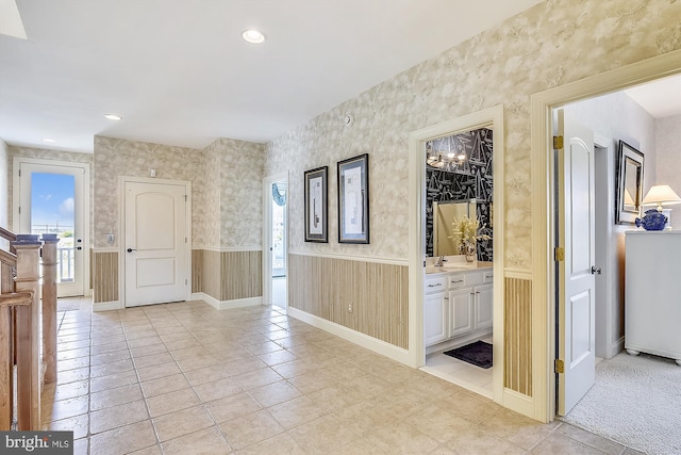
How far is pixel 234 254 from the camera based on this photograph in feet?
17.9

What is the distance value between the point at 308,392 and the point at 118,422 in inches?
48.1

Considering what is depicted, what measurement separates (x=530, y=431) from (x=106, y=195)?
605 centimetres

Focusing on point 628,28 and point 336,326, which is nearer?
point 628,28

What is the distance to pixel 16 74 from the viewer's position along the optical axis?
3.14 metres

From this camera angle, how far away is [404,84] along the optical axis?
10.3 ft

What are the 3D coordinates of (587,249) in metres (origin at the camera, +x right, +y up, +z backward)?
(1.80, -0.16, -2.50)

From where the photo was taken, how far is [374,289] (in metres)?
3.49

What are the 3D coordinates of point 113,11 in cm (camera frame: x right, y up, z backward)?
(-148, 141, -224)

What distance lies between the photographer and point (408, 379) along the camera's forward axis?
2.78 m

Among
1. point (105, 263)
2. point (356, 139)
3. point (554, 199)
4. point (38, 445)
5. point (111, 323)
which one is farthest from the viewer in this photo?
point (105, 263)

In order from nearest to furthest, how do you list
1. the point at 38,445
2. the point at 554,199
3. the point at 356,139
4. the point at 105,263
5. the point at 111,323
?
the point at 38,445 → the point at 554,199 → the point at 356,139 → the point at 111,323 → the point at 105,263

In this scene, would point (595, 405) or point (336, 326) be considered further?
point (336, 326)

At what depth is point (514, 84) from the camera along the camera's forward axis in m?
2.31

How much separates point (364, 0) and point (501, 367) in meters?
2.59

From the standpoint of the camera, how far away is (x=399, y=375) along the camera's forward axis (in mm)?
2861

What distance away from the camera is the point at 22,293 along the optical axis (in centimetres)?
165

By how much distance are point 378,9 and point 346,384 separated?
8.86 ft

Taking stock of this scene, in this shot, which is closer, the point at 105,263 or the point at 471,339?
the point at 471,339

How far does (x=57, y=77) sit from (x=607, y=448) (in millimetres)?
5053

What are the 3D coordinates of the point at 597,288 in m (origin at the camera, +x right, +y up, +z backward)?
(2.48, -0.59, -3.32)

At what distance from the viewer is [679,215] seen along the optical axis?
164 inches

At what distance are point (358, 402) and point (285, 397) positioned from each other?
52cm
